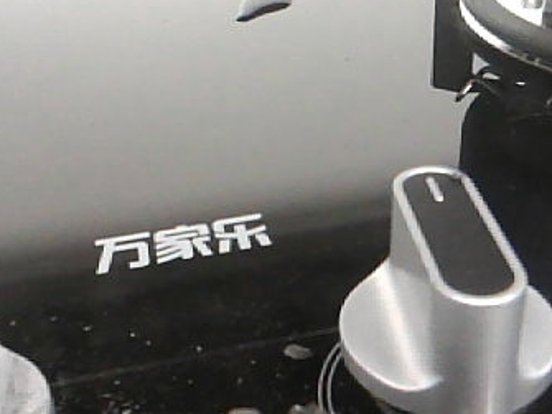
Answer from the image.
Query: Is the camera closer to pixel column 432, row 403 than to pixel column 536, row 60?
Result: yes
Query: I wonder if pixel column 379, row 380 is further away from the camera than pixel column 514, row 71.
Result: no
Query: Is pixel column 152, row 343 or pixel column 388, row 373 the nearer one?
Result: pixel column 388, row 373
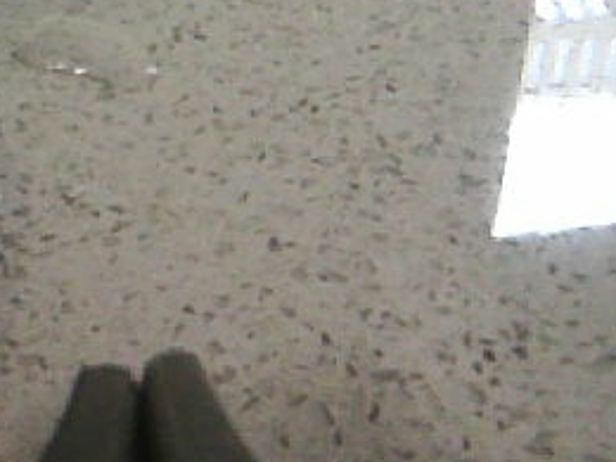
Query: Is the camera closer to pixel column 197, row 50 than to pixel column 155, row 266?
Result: no
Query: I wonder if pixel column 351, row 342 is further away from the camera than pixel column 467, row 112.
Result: no
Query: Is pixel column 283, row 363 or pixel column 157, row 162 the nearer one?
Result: pixel column 283, row 363
